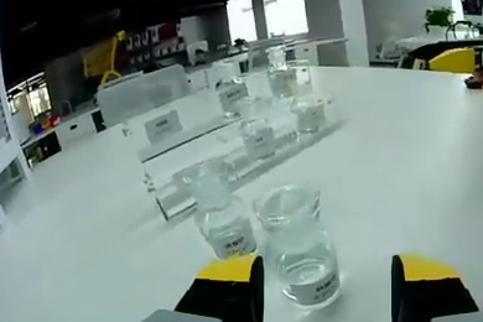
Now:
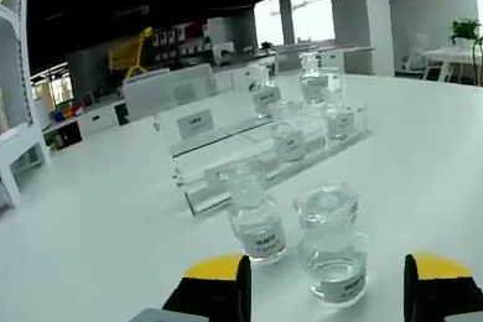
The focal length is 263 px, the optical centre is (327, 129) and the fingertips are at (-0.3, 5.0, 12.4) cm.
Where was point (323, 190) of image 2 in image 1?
[284, 189]
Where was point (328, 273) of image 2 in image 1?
[300, 274]
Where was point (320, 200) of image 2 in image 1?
[280, 200]
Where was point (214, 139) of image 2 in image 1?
[183, 140]
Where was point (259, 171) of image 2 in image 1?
[220, 172]
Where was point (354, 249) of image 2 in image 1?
[325, 247]
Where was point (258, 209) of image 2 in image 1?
[225, 211]
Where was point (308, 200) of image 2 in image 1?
[268, 201]
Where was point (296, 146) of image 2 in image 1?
[265, 143]
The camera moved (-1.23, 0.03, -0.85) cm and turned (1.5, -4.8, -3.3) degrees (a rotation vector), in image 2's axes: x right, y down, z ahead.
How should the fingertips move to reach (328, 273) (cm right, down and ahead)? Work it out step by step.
In image 1: (300, 274)
Lens distortion: too large to triangulate
Depth by eye ~ 15.2 cm
Right of the camera ~ 0.1 cm
Down from the camera ~ 9.3 cm
Offset = (right, down, depth) - fingertips = (0.1, 9.3, 15.2) - (-0.3, 5.0, 12.4) = (0.4, 4.3, 2.8) cm
Would the fingertips close on that exact spot? no
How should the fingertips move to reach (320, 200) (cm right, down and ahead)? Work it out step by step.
In image 1: (280, 200)
Lens distortion: small
Without the rotation = (280, 200) rotated by (-1.5, 4.8, 3.3) degrees = (298, 204)
Shift in x = 298 - 320 = -22 px
Pixels from centre = 298 - 327 = -29 px
Depth = (focal length * move right - pixels from centre * move ahead) / shift = (263 * (-1.23) - (-29) * (-0.85)) / (-22) = (-323.49 - 24.65) / (-22) = -348.14 / (-22) = 15.8 cm
Right of the camera ~ -0.5 cm
Down from the camera ~ 4.4 cm
Offset = (right, down, depth) - fingertips = (-0.5, 4.4, 15.8) - (-0.3, 5.0, 12.4) = (-0.2, -0.6, 3.4) cm
Would the fingertips close on that exact spot? no
